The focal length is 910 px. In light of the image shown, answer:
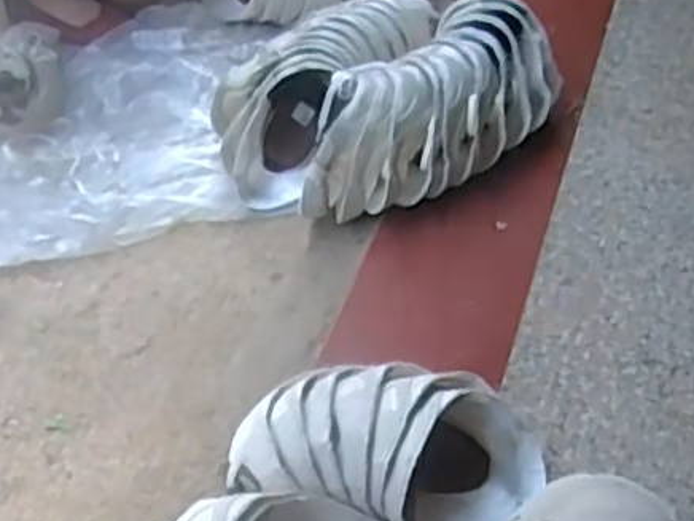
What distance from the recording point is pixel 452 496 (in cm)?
94.6

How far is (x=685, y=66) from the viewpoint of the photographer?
4.882 ft

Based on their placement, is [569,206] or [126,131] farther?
[126,131]

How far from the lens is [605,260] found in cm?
120.2

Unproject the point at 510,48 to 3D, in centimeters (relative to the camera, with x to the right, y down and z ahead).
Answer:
(23.6, -30.5, 132.0)

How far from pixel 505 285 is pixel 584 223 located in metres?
0.167

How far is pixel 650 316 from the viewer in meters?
1.144

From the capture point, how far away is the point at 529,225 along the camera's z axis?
4.076 feet

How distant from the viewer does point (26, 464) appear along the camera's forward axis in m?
1.060

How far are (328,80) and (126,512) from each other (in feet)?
2.165

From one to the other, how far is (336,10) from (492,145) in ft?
1.123

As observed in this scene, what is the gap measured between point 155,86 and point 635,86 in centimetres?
77.1

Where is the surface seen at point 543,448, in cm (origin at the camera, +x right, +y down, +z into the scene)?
(21.9, 20.9, 99.6)

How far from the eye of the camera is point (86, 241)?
1.288 meters

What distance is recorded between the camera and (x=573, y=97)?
1.428 metres

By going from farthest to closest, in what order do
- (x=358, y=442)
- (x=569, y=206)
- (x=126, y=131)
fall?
(x=126, y=131) > (x=569, y=206) > (x=358, y=442)

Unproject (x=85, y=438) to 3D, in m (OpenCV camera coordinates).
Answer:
(-0.308, 0.210, 1.073)

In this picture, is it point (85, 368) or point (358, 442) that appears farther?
point (85, 368)

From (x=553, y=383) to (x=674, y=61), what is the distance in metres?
0.697

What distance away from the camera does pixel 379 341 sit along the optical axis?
3.621 feet

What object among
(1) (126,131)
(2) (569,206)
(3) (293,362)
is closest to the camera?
(3) (293,362)

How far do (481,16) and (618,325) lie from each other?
19.66 inches

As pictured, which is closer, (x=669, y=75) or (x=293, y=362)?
(x=293, y=362)
